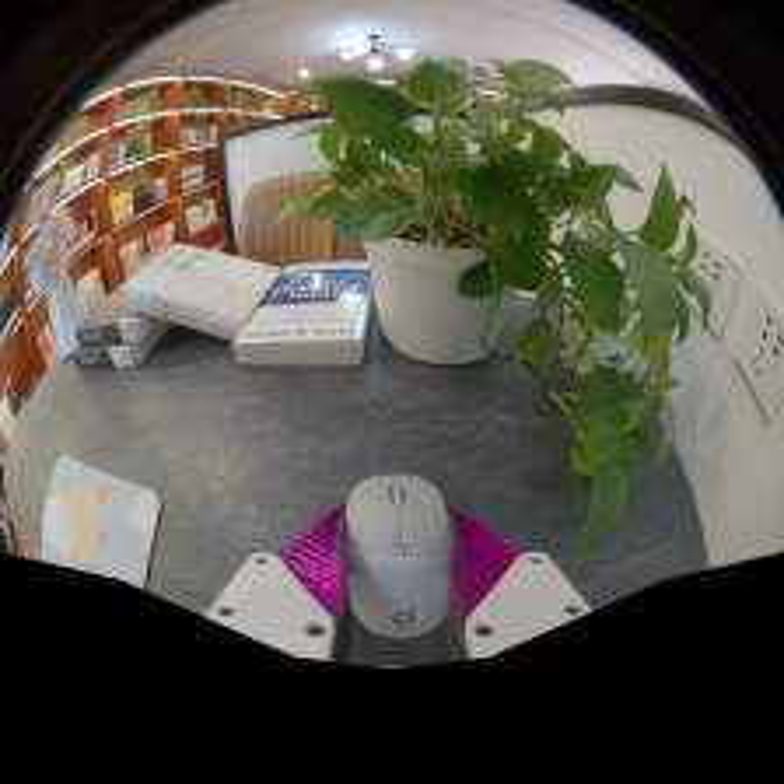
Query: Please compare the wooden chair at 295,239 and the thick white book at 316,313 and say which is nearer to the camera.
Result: the thick white book
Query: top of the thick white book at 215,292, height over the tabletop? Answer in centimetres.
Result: 10.0 centimeters
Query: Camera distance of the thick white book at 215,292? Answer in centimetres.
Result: 31.9 centimeters
